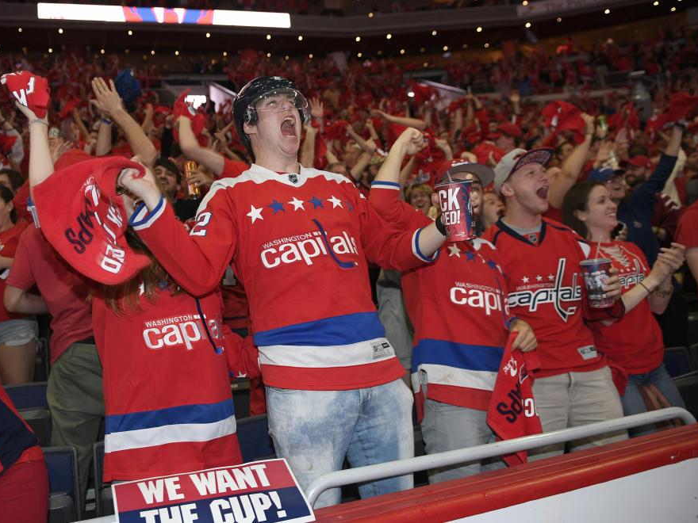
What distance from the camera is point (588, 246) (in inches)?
134

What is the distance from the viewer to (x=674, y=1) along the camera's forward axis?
24.9m

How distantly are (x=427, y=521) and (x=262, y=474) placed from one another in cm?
41

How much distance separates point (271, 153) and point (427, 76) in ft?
77.1

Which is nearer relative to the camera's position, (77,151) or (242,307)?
(77,151)

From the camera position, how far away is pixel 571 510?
5.56 ft

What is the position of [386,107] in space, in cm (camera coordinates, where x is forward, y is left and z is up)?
(1015, -62, 253)

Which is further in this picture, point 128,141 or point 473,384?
point 128,141

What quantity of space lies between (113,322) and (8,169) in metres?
3.50

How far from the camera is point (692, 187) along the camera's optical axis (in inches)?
234

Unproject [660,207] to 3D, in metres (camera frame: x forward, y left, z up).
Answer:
(6.12, -3.07, 0.54)

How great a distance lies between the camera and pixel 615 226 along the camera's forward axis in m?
3.68

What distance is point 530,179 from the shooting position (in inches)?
131

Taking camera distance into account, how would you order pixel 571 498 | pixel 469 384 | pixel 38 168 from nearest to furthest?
1. pixel 571 498
2. pixel 38 168
3. pixel 469 384

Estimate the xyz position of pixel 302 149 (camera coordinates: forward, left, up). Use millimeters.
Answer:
(4643, 348, 841)

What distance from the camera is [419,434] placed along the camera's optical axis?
3.09 meters

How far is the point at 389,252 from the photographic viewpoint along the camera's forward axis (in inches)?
94.2

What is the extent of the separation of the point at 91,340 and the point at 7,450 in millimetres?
1162

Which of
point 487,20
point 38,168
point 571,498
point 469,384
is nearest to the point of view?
point 571,498

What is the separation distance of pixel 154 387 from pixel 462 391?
1250mm

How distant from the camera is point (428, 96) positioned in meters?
7.17

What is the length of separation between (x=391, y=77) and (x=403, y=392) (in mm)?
21118

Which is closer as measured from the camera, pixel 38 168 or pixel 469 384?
pixel 38 168
